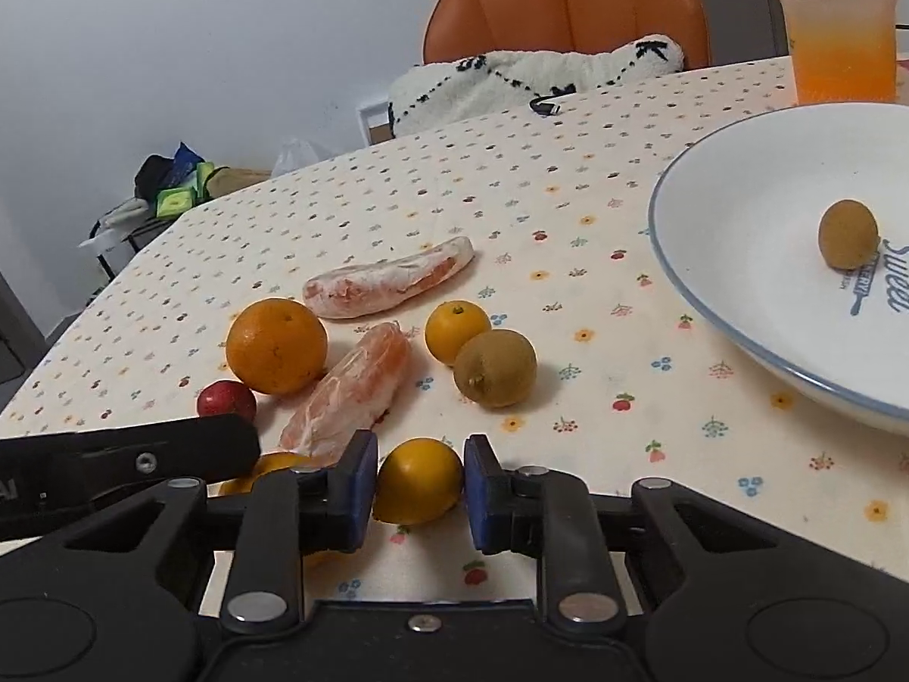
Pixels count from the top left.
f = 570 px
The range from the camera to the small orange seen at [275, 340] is 220 mm.
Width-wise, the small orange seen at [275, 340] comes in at 42 mm.
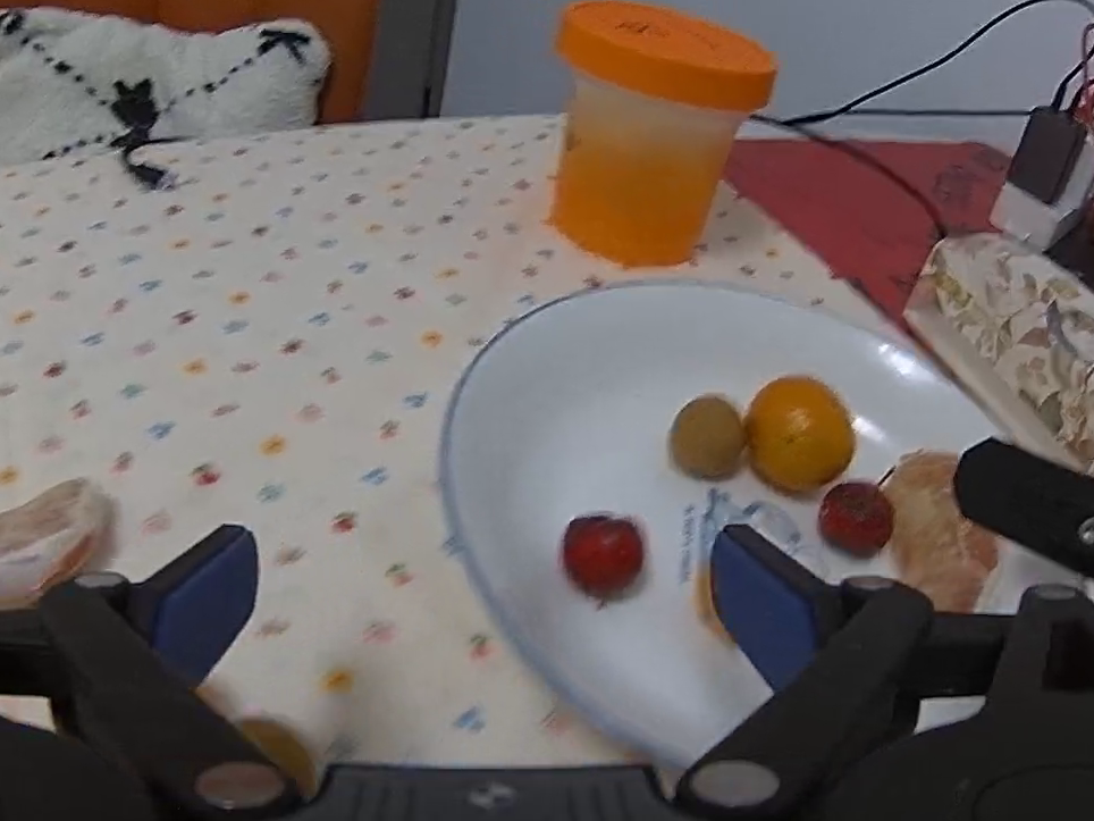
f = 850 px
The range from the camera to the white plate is 269 mm.
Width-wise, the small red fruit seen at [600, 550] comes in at 23 mm.
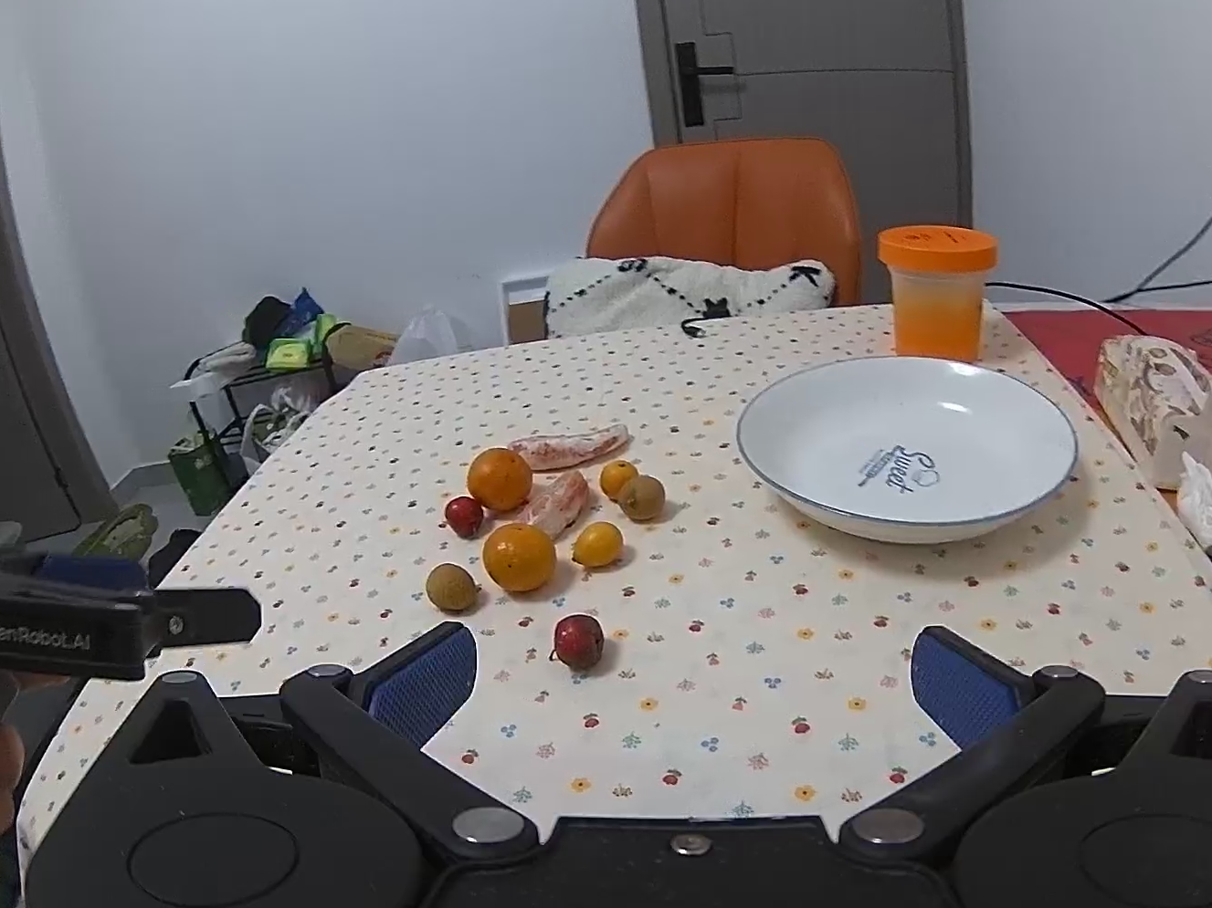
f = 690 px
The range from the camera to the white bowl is 430 mm.
